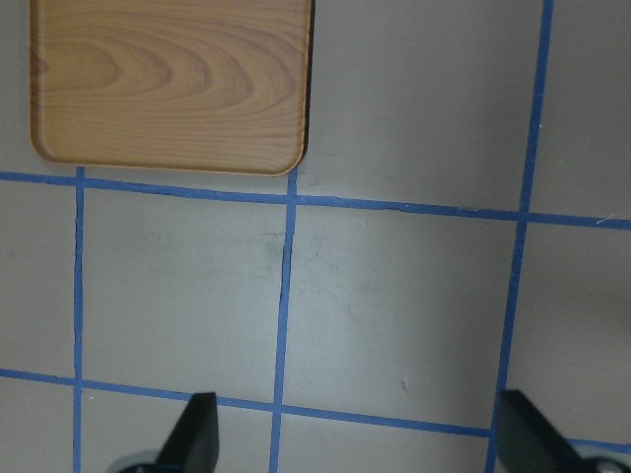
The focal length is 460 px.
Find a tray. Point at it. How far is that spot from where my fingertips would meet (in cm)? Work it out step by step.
Where the fingertips would meet: pixel (353, 401), depth ≈ 16.0 cm
Tray: pixel (169, 80), depth ≈ 48.7 cm
Ahead = object depth − fingertip depth = 48.7 − 16.0 = 32.7 cm
Right of the fingertips ≈ -17.3 cm
Down from the fingertips ≈ -22.5 cm
Straight-line distance = √(ahead² + right² + down²) = √(32.7² + (-17.3)² + (-22.5)²) = 43.3 cm
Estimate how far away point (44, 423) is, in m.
0.552
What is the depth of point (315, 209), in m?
0.489
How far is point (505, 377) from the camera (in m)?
0.488
